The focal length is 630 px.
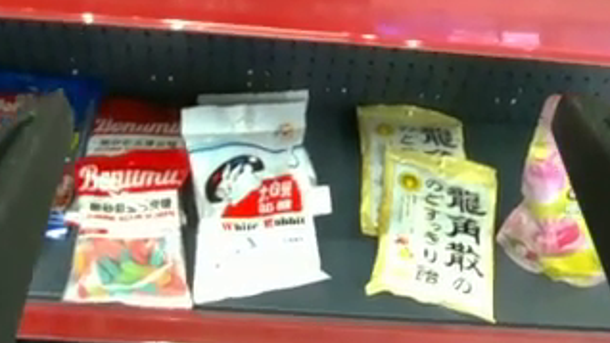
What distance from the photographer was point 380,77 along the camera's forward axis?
2.722 ft

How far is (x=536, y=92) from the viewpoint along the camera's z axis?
2.792ft

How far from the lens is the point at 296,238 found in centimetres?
68.2

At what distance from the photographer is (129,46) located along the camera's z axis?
0.770 meters

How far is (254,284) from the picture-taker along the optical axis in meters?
0.662

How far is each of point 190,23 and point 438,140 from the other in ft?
1.731

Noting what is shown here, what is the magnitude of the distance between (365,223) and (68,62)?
1.373 feet

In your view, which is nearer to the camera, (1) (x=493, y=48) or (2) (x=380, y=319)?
(1) (x=493, y=48)

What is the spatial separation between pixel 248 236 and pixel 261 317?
0.274ft

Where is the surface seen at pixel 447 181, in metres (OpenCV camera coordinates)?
(0.165, 0.011, 0.757)

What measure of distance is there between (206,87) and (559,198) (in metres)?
0.438

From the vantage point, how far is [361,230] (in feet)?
2.392

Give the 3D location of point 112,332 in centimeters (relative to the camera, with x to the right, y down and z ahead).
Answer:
(-20.0, 16.6, 64.8)

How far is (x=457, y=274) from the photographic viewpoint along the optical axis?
69.0 cm

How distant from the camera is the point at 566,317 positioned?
70.4 cm

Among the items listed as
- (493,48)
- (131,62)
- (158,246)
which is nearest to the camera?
(493,48)

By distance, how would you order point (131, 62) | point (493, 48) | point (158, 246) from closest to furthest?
point (493, 48), point (158, 246), point (131, 62)

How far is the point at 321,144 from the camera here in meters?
0.802

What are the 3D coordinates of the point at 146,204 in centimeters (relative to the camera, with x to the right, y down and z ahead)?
(-17.0, 3.5, 66.8)

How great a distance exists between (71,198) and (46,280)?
9.2 cm

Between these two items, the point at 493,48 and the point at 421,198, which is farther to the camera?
the point at 421,198

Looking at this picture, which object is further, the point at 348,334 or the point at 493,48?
the point at 348,334

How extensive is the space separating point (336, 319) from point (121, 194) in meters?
0.261
